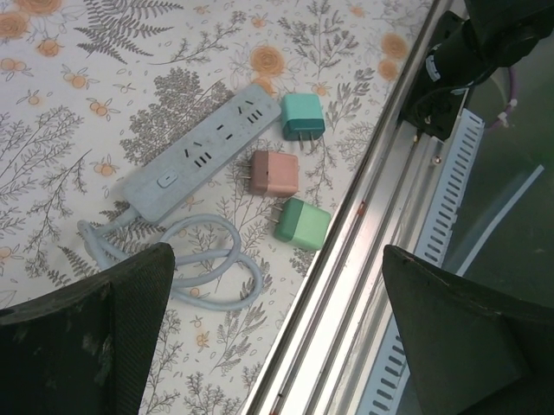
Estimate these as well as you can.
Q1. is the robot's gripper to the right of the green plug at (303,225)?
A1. no

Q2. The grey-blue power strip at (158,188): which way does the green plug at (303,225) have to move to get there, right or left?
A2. left

